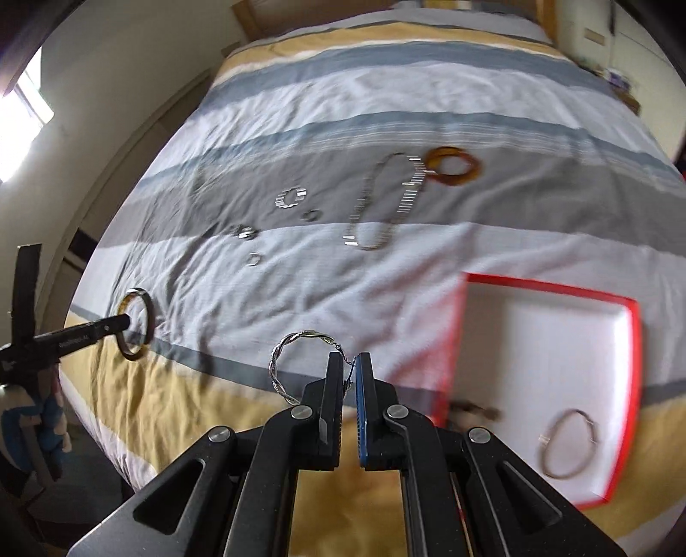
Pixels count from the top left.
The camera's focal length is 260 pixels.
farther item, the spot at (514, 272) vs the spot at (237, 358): The spot at (237, 358)
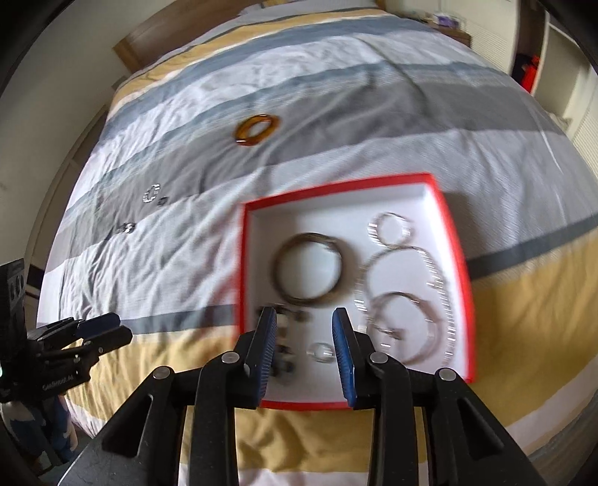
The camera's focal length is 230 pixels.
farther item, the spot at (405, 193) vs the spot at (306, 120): The spot at (306, 120)
